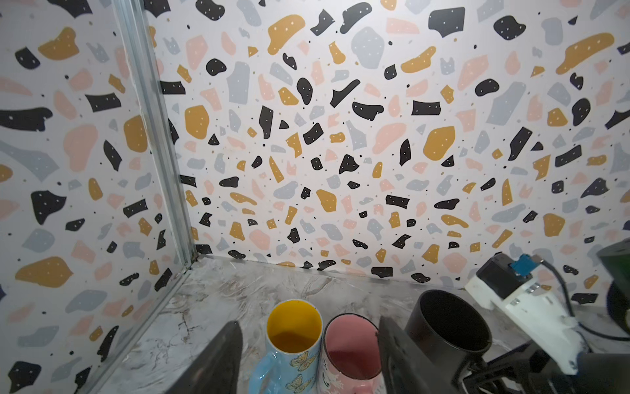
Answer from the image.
Suppose the image is cut in two down the middle and only the left piece is saved. Is the matte black cylindrical mug at [447, 329] in the saved piece?
No
Suppose the matte black cylindrical mug at [447, 329] gets flicked horizontally so it crosses the whole picture before leaving. Does it go right or left?
Left
